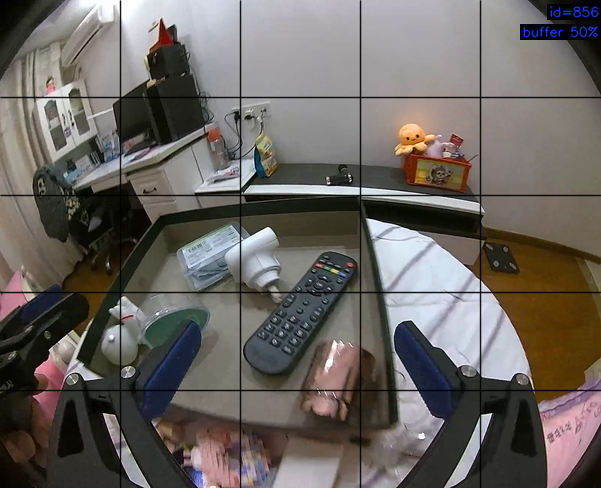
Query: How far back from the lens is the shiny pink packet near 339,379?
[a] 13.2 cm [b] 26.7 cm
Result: [a] 13.2 cm
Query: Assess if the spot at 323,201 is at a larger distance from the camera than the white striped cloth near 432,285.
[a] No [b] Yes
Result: [b] Yes
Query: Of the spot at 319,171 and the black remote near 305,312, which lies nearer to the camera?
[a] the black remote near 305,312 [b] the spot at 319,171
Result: [a] the black remote near 305,312
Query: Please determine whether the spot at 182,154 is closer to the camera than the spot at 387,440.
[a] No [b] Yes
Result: [a] No
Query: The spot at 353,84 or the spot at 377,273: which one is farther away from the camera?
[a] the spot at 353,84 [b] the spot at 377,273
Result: [a] the spot at 353,84
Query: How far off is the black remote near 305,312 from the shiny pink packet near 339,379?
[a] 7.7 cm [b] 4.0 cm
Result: [a] 7.7 cm
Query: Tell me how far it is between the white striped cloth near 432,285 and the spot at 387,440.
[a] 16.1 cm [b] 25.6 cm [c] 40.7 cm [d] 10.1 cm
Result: [a] 16.1 cm
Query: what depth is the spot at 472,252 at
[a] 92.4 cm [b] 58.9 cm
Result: [a] 92.4 cm
